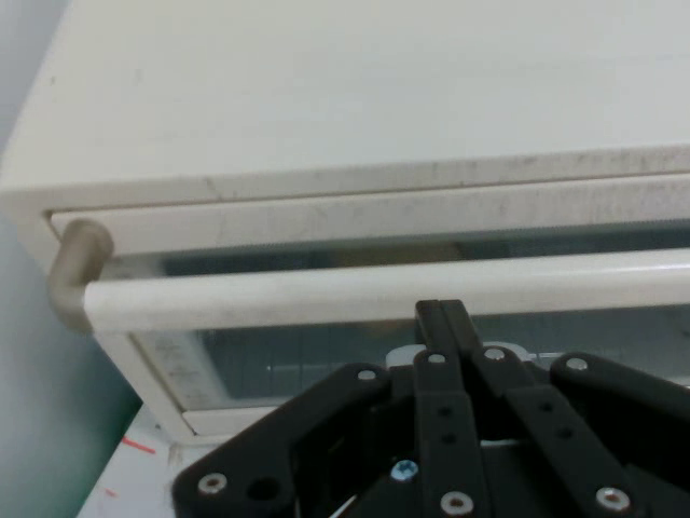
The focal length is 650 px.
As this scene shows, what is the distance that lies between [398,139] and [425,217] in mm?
37

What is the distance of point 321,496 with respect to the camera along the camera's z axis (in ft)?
0.419

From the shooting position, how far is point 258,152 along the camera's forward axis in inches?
11.31

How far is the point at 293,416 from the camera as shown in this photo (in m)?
0.127

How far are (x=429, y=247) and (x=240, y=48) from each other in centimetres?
14.1

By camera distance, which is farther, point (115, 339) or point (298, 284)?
point (115, 339)

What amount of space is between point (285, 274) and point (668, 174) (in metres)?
0.167

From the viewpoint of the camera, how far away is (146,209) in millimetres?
294

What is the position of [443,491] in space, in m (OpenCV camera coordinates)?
(0.014, 0.034, 0.096)

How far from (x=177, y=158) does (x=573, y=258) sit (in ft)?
0.569

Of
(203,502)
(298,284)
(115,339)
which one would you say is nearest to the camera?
(203,502)

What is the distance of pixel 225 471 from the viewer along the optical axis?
11.0 cm

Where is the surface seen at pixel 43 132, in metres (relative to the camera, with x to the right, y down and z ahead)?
(-0.141, -0.059, 0.307)

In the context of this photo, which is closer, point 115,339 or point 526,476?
point 526,476

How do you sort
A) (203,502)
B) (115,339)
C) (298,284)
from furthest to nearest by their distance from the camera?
(115,339), (298,284), (203,502)

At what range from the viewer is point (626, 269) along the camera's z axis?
0.255m

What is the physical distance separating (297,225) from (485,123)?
0.313 feet

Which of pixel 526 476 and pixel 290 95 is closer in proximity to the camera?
pixel 526 476

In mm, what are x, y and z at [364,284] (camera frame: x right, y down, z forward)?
(8, 11, 262)

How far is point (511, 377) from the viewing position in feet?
0.456

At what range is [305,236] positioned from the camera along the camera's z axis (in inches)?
11.98

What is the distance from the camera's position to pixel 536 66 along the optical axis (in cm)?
30.8

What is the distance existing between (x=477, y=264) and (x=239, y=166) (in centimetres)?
10.9
